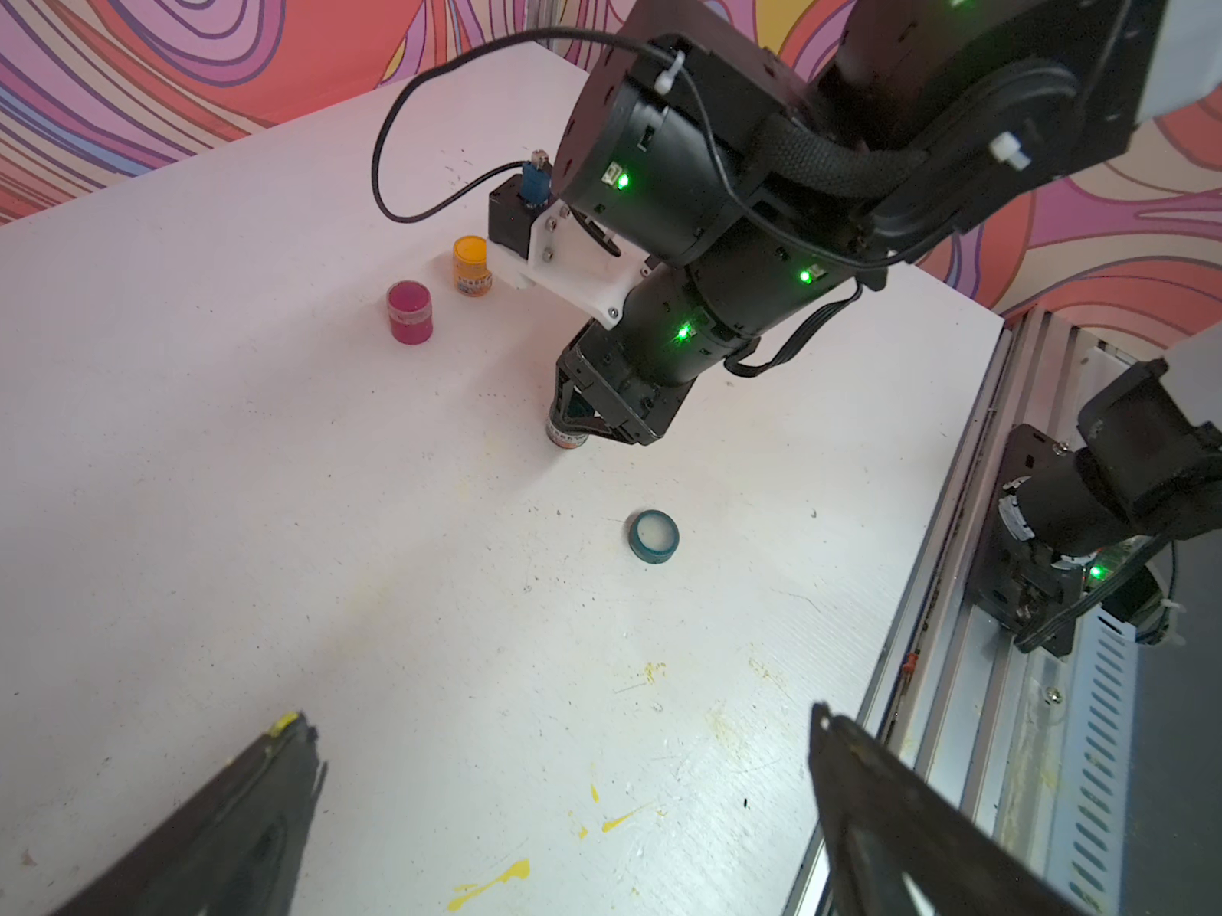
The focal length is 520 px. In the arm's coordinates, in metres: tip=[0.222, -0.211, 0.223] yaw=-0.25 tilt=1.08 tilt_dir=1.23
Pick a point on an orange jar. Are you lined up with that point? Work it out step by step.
Orange jar: at (470, 265)
Spot straight below the gripper: (494, 801)
Error right in the picture ≈ -0.044 m
Error up in the picture ≈ 0.348 m
Picture right, in the arm's axes = (cos(yaw), sin(yaw)) = (cos(-0.25), sin(-0.25)) = (0.969, -0.247)
Picture up, in the arm's axes = (-sin(yaw), cos(yaw)) = (0.247, 0.969)
Move = error right × picture right + error up × picture up = -0.044 × (0.969, -0.247) + 0.348 × (0.247, 0.969) = (0.043, 0.348) m
Goal = tip + move = (0.222, -0.211) + (0.043, 0.348) = (0.265, 0.137) m
Length of the move = √(0.043² + 0.348²) = 0.351 m
Lined up (within 0.02 m)? 0.351 ≥ 0.02, so no
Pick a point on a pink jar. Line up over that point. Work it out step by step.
Pink jar: at (410, 313)
Spot straight below the gripper: (494, 801)
Error right in the picture ≈ -0.083 m
Error up in the picture ≈ 0.287 m
Picture right, in the arm's axes = (cos(yaw), sin(yaw)) = (cos(-0.25), sin(-0.25)) = (0.969, -0.247)
Picture up, in the arm's axes = (-sin(yaw), cos(yaw)) = (0.247, 0.969)
Move = error right × picture right + error up × picture up = -0.083 × (0.969, -0.247) + 0.287 × (0.247, 0.969) = (-0.010, 0.299) m
Goal = tip + move = (0.222, -0.211) + (-0.010, 0.299) = (0.212, 0.088) m
Length of the move = √((-0.010)² + 0.299²) = 0.299 m
Lined up before the move (within 0.02 m)? 0.299 ≥ 0.02, so no
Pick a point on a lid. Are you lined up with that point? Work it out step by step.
Lid: at (653, 537)
Spot straight below the gripper: (494, 801)
Error right in the picture ≈ 0.100 m
Error up in the picture ≈ 0.143 m
Picture right, in the arm's axes = (cos(yaw), sin(yaw)) = (cos(-0.25), sin(-0.25)) = (0.969, -0.247)
Picture up, in the arm's axes = (-sin(yaw), cos(yaw)) = (0.247, 0.969)
Move = error right × picture right + error up × picture up = 0.100 × (0.969, -0.247) + 0.143 × (0.247, 0.969) = (0.132, 0.114) m
Goal = tip + move = (0.222, -0.211) + (0.132, 0.114) = (0.354, -0.097) m
Length of the move = √(0.132² + 0.114²) = 0.174 m
Lined up (within 0.02 m)? 0.174 ≥ 0.02, so no
